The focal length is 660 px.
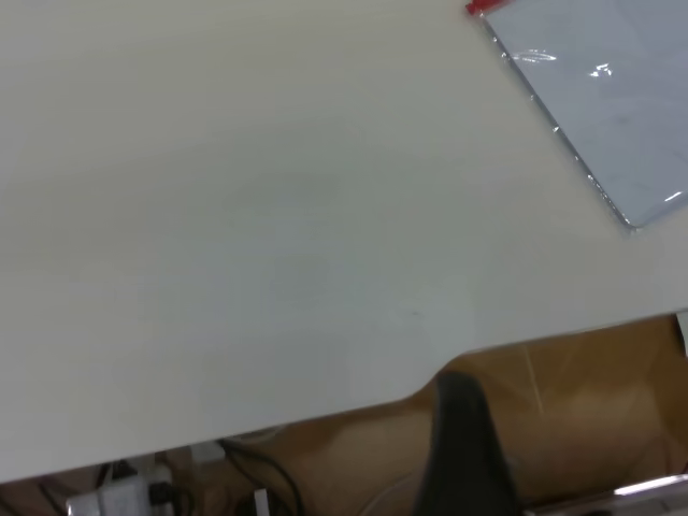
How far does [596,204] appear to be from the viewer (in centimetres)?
52.4

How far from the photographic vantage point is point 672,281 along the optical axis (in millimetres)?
509

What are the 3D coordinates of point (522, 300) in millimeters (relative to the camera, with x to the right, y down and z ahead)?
(129, 26, 496)

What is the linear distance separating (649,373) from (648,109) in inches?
34.87

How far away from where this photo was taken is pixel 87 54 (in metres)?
0.537

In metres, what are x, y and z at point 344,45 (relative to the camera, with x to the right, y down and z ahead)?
(-0.006, -0.184, 0.552)

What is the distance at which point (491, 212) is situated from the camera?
51.7 centimetres

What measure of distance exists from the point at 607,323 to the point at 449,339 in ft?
0.394

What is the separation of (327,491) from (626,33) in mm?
921

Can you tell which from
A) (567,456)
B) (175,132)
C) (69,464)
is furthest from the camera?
(567,456)

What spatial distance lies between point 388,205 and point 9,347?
0.292 meters

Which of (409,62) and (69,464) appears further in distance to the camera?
(409,62)

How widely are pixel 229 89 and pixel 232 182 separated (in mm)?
81

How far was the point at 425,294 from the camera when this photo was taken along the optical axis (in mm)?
494

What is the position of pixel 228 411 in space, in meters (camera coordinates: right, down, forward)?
(-0.086, 0.101, 0.460)

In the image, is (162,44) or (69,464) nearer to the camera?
(69,464)

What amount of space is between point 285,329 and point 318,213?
3.73 inches

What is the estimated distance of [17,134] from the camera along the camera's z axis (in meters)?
0.514

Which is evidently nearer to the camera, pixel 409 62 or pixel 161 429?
pixel 161 429

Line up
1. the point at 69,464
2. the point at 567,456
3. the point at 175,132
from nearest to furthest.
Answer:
the point at 69,464 < the point at 175,132 < the point at 567,456

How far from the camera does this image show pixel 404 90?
1.784ft

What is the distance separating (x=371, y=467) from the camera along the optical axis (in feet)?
3.978

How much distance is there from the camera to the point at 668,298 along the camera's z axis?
0.505m
